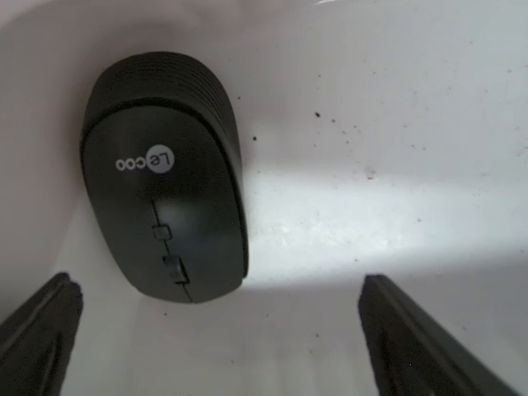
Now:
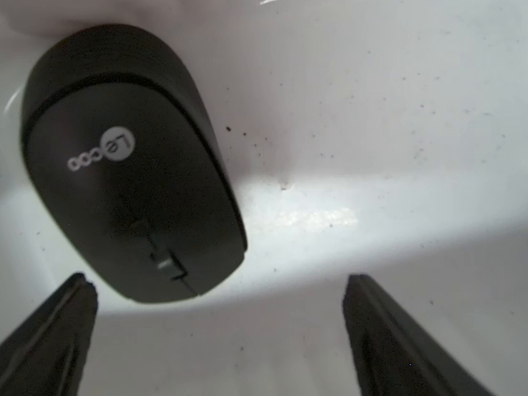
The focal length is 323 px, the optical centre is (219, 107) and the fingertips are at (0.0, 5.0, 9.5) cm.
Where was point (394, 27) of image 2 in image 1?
[501, 16]
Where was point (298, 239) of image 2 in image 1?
[382, 231]
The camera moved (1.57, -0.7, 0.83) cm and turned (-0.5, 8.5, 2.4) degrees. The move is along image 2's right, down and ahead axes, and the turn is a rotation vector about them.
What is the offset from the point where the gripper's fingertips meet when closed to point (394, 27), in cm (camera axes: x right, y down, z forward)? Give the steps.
Same point in image 1: (501, 16)
Lens distortion: small
With the camera's turn undone = (501, 16) rotated by (0.5, -8.5, -2.4) degrees = (423, 13)
Parallax in x = 423 - 394 = 29 px
Pixels from centre = 423 - 219 = 204 px
Depth = (focal length * move right - pixels from centre * move ahead) / parallax = (323 * 1.57 - 204 * 0.83) / 29 = (507.11 - 169.32) / 29 = 337.79 / 29 = 11.6 cm
Right of the camera ~ 6.2 cm
Down from the camera ~ -2.7 cm
From the fingertips = (right, down, depth) - fingertips = (6.2, -2.7, 11.6) - (0.0, 5.0, 9.5) = (6.2, -7.7, 2.1) cm
If I closed now, would that point be between the fingertips? no
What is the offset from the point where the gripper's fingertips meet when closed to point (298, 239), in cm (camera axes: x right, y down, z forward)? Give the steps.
Same point in image 1: (382, 231)
Lens distortion: small
With the camera's turn undone = (382, 231) rotated by (0.5, -8.5, -2.4) degrees = (330, 215)
Parallax in x = 330 - 298 = 32 px
Pixels from centre = 330 - 219 = 111 px
Depth = (focal length * move right - pixels from centre * move ahead) / parallax = (323 * 1.57 - 111 * 0.83) / 32 = (507.11 - 92.13) / 32 = 414.98 / 32 = 13.0 cm
Right of the camera ~ 3.2 cm
Down from the camera ~ 5.0 cm
From the fingertips = (right, down, depth) - fingertips = (3.2, 5.0, 13.0) - (0.0, 5.0, 9.5) = (3.2, 0.0, 3.5) cm
If I closed now, would that point be between the fingertips? no
